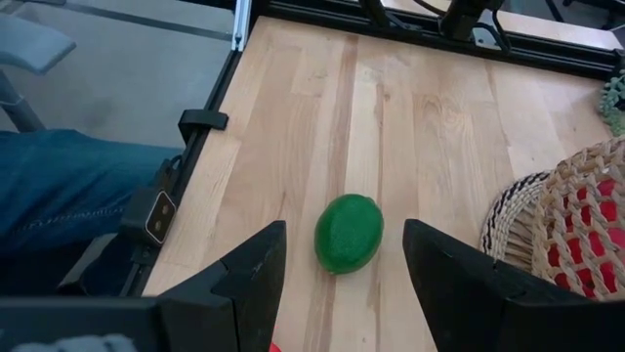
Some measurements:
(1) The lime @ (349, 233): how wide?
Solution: around 67 mm
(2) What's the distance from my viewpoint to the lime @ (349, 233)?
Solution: around 305 mm
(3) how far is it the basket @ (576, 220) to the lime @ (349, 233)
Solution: around 187 mm
